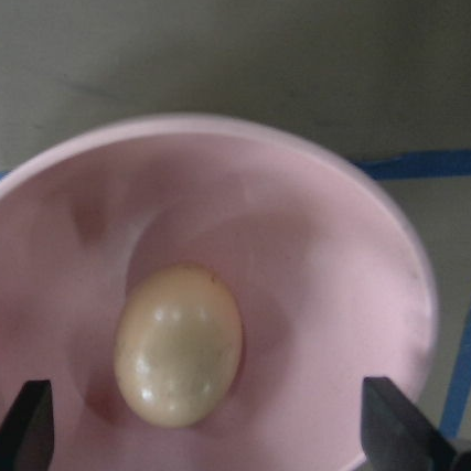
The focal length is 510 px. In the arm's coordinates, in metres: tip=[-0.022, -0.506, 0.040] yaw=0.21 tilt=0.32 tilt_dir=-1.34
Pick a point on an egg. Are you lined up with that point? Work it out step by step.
Egg: at (177, 344)
Spot straight below the gripper: (202, 382)
Error right in the picture ~ -0.008 m
Error up in the picture ~ 0.014 m
Picture right, in the arm's axes = (cos(yaw), sin(yaw)) = (cos(0.21), sin(0.21)) = (0.978, 0.208)
Picture up, in the arm's axes = (-sin(yaw), cos(yaw)) = (-0.208, 0.978)
Move = error right * picture right + error up * picture up = -0.008 * (0.978, 0.208) + 0.014 * (-0.208, 0.978) = (-0.011, 0.012) m
New position = tip + move = (-0.022, -0.506) + (-0.011, 0.012) = (-0.033, -0.494) m
Distance to move = sqrt((-0.011)**2 + 0.012**2) = 0.016 m
Lined up (within 0.02 m)? 0.016 < 0.02, so yes
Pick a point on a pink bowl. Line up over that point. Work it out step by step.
Pink bowl: at (304, 249)
Spot straight below the gripper: (202, 382)
Error right in the picture ~ 0.035 m
Error up in the picture ~ 0.036 m
Picture right, in the arm's axes = (cos(yaw), sin(yaw)) = (cos(0.21), sin(0.21)) = (0.978, 0.208)
Picture up, in the arm's axes = (-sin(yaw), cos(yaw)) = (-0.208, 0.978)
Move = error right * picture right + error up * picture up = 0.035 * (0.978, 0.208) + 0.036 * (-0.208, 0.978) = (0.027, 0.042) m
New position = tip + move = (-0.022, -0.506) + (0.027, 0.042) = (0.005, -0.464) m
Distance to move = sqrt(0.027**2 + 0.042**2) = 0.050 m
Lined up before the move (within 0.02 m)? 0.050 >= 0.02, so no
